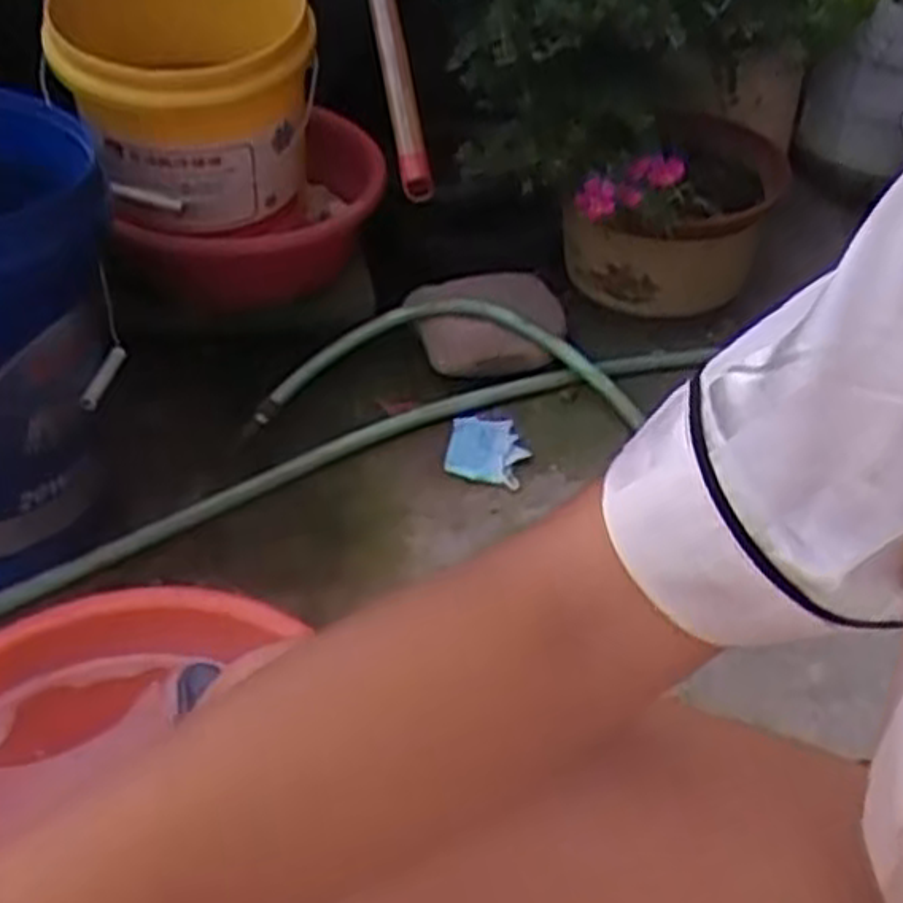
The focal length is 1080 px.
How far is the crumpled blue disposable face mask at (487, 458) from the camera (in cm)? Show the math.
Endpoints: (448, 439), (531, 457)
Actual size ≈ 8.9 cm
Size in pixels = √((531 - 448)² + (457 - 439)²) = 85 px
Distance from the camera = focal length × actual size / size in pixels = 1080 × 8.9 / 85 = 113.1 cm
